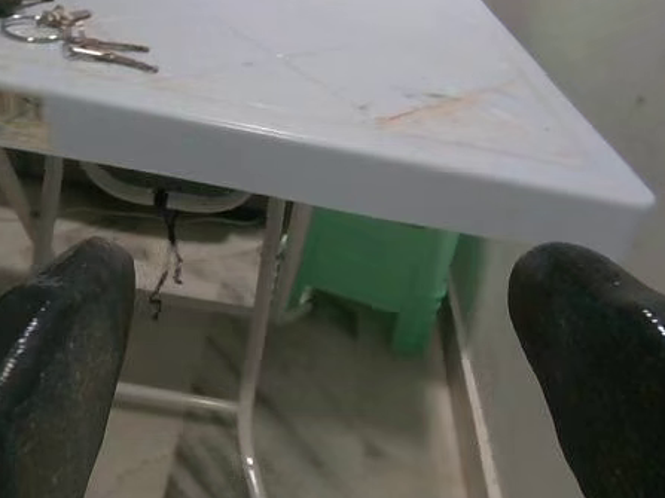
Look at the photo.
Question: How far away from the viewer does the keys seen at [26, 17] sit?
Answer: Approx. 0.409 m

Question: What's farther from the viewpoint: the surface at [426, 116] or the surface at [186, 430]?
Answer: The surface at [186, 430]

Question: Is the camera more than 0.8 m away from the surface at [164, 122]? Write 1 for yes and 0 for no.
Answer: 0

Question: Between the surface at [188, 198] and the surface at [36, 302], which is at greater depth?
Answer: The surface at [188, 198]

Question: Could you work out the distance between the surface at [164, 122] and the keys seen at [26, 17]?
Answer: Approx. 0.167 m

